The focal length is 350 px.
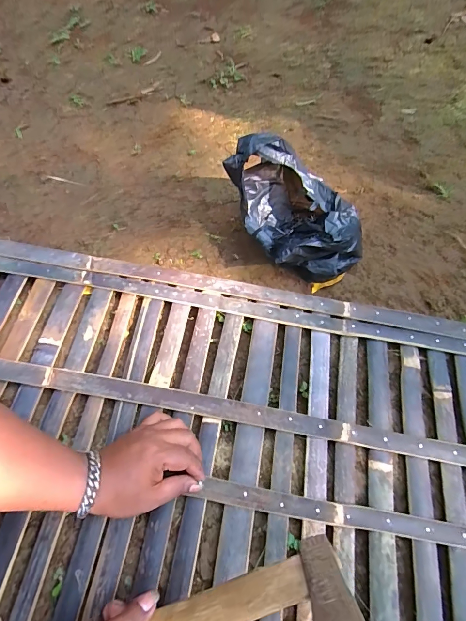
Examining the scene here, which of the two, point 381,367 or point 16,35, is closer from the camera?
point 381,367

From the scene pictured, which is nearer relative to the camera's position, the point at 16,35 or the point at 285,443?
the point at 285,443

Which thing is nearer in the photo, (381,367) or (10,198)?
(381,367)

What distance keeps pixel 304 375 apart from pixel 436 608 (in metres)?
0.294

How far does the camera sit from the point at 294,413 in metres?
0.466

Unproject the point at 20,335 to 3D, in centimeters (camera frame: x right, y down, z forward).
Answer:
(-30.5, 3.6, 50.2)

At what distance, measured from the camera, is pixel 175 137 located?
0.688m

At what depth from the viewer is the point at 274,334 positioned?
0.516 metres

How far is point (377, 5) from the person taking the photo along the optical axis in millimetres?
915

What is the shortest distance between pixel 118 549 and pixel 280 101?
0.829 meters

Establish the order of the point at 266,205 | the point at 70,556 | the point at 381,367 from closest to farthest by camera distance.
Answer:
1. the point at 70,556
2. the point at 381,367
3. the point at 266,205

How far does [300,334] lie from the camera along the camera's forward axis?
52.4 centimetres

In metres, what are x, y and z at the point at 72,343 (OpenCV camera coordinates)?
(-0.228, 0.047, 0.500)

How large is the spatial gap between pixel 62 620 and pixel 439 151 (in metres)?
0.937

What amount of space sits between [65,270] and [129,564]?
1.311 ft

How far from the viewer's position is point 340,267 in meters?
0.559

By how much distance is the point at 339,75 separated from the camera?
31.46 inches

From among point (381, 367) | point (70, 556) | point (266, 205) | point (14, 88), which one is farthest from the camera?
point (14, 88)

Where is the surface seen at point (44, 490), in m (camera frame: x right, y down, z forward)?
(-0.173, 0.165, 0.321)

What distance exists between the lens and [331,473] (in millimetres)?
454

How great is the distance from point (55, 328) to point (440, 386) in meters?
0.557

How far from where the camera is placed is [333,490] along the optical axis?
43.7cm

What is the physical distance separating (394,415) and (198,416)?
27.3 centimetres
